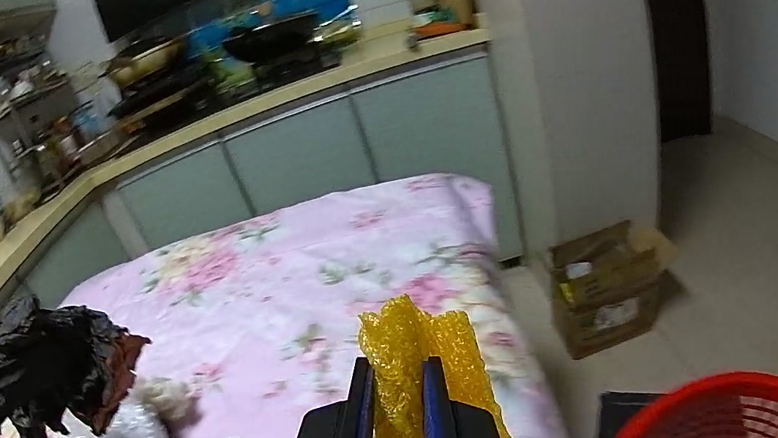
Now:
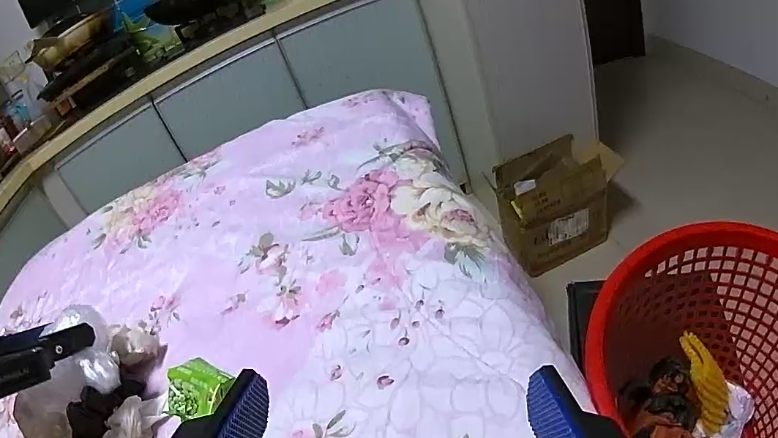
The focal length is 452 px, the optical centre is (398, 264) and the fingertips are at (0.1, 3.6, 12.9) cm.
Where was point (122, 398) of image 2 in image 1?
out of view
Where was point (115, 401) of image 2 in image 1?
out of view
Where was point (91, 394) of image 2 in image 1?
out of view
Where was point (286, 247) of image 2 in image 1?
[331, 344]
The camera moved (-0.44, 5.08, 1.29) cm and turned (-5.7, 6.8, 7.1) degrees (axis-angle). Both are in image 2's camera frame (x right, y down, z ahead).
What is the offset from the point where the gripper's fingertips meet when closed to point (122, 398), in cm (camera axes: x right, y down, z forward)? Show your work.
Same point in image 1: out of view, so can't triangulate
Depth by eye: about 26.7 cm
Right of the camera: about -19.6 cm
Down from the camera: about 9.5 cm
Offset = (right, down, depth) - fingertips = (-19.6, 9.5, 26.7) - (0.1, 3.6, 12.9) = (-19.7, 5.9, 13.8) cm
Between the fingers? no
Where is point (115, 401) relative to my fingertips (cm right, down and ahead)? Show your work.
Same point in image 1: out of view, so can't triangulate
Depth by eye: about 26.1 cm
Right of the camera: about -19.9 cm
Down from the camera: about 9.6 cm
Offset = (right, down, depth) - fingertips = (-19.9, 9.6, 26.1) - (0.1, 3.6, 12.9) = (-20.0, 6.0, 13.2) cm
Between the fingers? no
